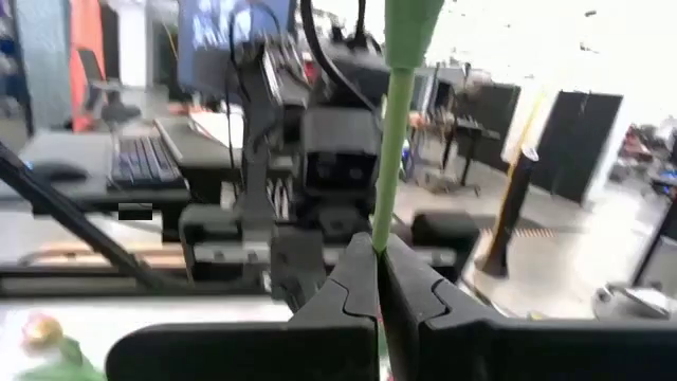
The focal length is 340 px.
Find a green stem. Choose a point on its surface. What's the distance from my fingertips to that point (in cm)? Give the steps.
Where the fingertips would meet: at (376, 250), depth: about 10.9 cm
Green stem: at (400, 88), depth: about 8.2 cm
Ahead = object depth - fingertip depth = 8.2 - 10.9 = -2.7 cm
Right of the fingertips: about 0.3 cm
Down from the fingertips: about -4.3 cm
Total distance = sqrt(ahead^2 + right^2 + down^2) = sqrt((-2.7)^2 + 0.3^2 + (-4.3)^2) = 5.1 cm
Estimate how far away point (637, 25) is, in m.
4.118
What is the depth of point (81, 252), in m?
0.620
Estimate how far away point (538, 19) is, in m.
4.419
